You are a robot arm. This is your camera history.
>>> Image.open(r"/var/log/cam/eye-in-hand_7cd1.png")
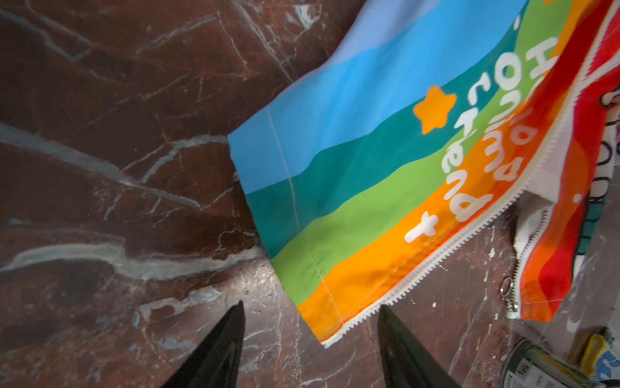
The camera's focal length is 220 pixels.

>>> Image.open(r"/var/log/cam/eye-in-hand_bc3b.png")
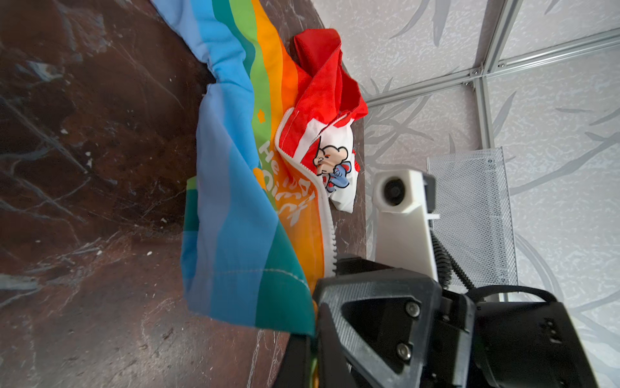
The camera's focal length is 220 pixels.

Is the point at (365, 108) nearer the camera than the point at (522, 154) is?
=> Yes
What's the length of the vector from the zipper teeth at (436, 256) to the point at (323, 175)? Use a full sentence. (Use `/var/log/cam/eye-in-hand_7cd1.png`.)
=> The direct distance between the zipper teeth at (436, 256) and the point at (323, 175) works out to 11.1 centimeters.
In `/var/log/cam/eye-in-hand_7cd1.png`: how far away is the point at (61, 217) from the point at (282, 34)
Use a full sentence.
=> The segment joining the point at (282, 34) and the point at (61, 217) has a length of 11.4 centimeters.
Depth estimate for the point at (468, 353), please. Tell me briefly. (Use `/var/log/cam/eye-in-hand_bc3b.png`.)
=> The depth of the point at (468, 353) is 12.8 centimeters.
